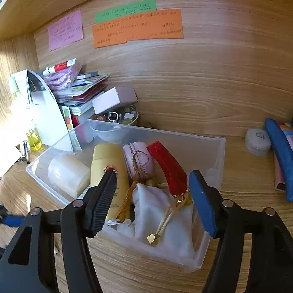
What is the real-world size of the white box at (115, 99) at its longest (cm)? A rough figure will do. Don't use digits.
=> Ten centimetres.
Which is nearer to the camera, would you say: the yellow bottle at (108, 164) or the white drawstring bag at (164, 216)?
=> The white drawstring bag.
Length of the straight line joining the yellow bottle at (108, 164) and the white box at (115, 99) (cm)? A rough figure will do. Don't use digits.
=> Fifteen centimetres.
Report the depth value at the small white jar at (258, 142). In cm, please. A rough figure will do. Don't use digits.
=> Twenty-five centimetres.
